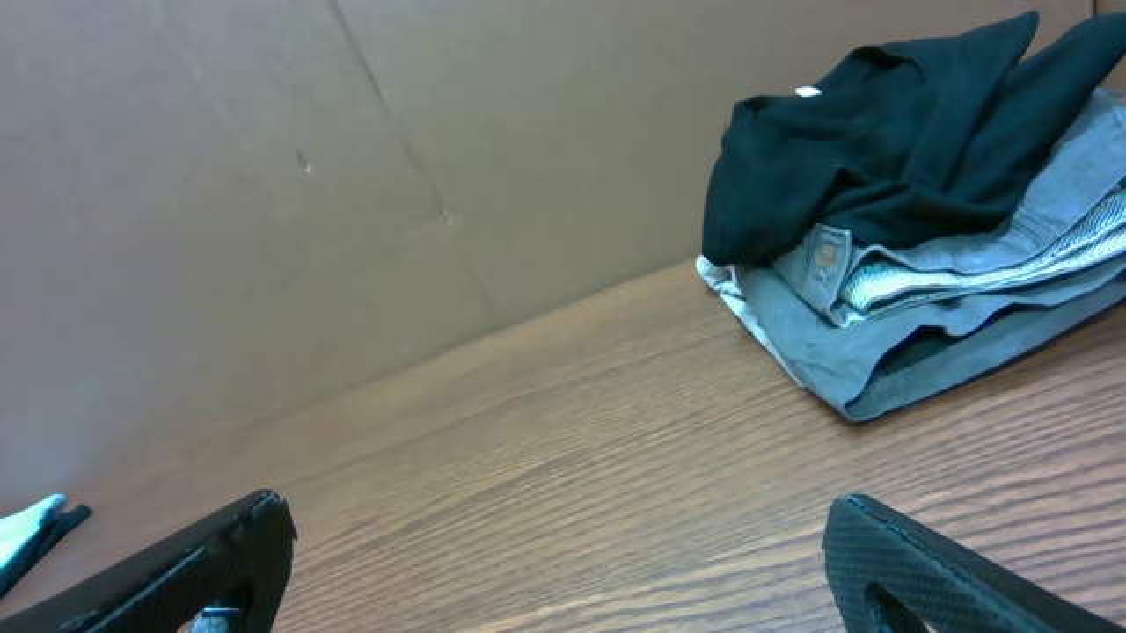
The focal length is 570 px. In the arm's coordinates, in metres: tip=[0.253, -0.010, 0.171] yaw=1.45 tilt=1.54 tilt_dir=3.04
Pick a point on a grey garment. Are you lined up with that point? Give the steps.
Grey garment: pixel (1042, 234)
Spot straight below the gripper: below the image
Error right in the image ≈ 0.238 m
Error up in the image ≈ 0.235 m
Image right, in the arm's axes = (cos(yaw), sin(yaw)) = (cos(1.45), sin(1.45)) = (0.121, 0.993)
Image up, in the arm's axes = (-sin(yaw), cos(yaw)) = (-0.993, 0.121)
Move = error right · image right + error up · image up = 0.238 · (0.121, 0.993) + 0.235 · (-0.993, 0.121) = (-0.205, 0.265) m
Goal = tip + move = (0.253, -0.010) + (-0.205, 0.265) = (0.048, 0.255) m
Distance to move = √((-0.205)² + 0.265²) = 0.335 m
Lined up (within 0.02 m)? 0.335 ≥ 0.02, so no
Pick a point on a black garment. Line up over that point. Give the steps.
Black garment: pixel (901, 157)
Spot straight below the gripper: below the image
Error right in the image ≈ 0.202 m
Error up in the image ≈ 0.304 m
Image right, in the arm's axes = (cos(yaw), sin(yaw)) = (cos(1.45), sin(1.45)) = (0.121, 0.993)
Image up, in the arm's axes = (-sin(yaw), cos(yaw)) = (-0.993, 0.121)
Move = error right · image right + error up · image up = 0.202 · (0.121, 0.993) + 0.304 · (-0.993, 0.121) = (-0.277, 0.237) m
Goal = tip + move = (0.253, -0.010) + (-0.277, 0.237) = (-0.024, 0.227) m
Distance to move = √((-0.277)² + 0.237²) = 0.365 m
Lined up already (within 0.02 m)? 0.365 ≥ 0.02, so no
